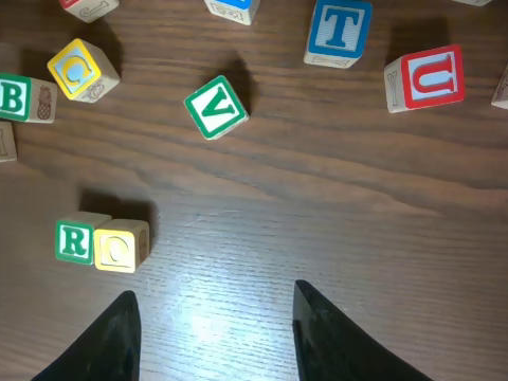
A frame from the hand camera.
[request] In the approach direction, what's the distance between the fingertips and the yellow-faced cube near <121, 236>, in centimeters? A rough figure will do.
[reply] 13 cm
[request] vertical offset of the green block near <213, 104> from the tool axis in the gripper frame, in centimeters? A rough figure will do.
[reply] 3 cm up
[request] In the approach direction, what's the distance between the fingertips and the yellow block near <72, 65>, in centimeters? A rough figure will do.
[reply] 17 cm
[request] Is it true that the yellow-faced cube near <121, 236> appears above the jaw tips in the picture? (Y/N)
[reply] Y
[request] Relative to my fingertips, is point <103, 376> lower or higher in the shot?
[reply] lower
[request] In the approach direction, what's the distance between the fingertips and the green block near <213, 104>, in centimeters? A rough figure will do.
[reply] 14 cm
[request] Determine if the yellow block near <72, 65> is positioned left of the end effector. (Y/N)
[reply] Y
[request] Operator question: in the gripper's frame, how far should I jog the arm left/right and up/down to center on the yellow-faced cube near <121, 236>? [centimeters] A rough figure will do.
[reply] 6 cm to the left and 6 cm down
